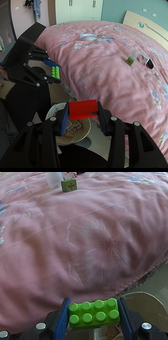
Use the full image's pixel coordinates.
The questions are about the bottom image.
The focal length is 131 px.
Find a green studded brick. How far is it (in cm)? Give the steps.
Location: (94, 314)
Edges: (68, 317), (118, 311)
Span in the image = sqrt((118 - 68)**2 + (317 - 311)**2) = 50 px
Real span ~ 4.0 cm
Distance from the camera = focal length * real span / span in the image = 131 * 4.0 / 50 = 10.5 cm
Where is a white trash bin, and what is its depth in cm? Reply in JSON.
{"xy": [147, 298], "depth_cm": 38.8}
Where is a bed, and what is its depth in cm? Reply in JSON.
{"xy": [55, 238], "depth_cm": 19.1}
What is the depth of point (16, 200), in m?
0.315
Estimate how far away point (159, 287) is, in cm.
70.2
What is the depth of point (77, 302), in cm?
22.5
